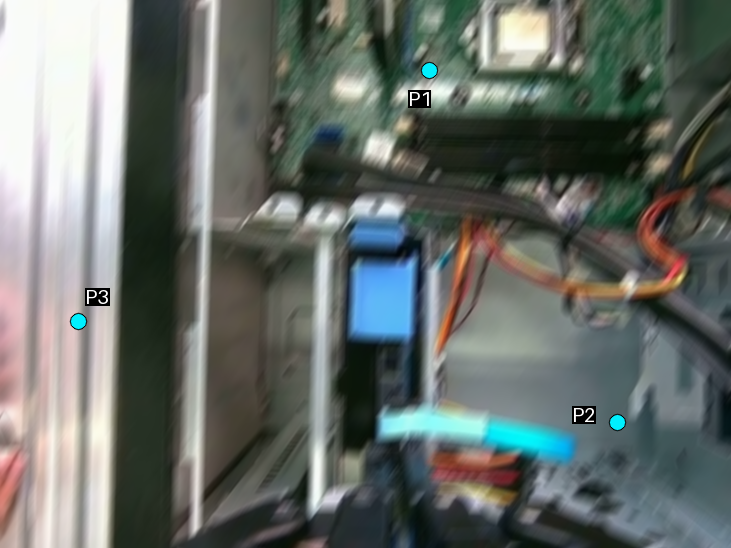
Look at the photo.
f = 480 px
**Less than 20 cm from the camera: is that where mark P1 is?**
No.

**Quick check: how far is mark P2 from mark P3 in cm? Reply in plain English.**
They're about 37.4 cm apart.

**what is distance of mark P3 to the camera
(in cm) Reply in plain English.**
33.6 cm.

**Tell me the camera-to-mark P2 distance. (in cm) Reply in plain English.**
Roughly 30.6 cm from the viewpoint.

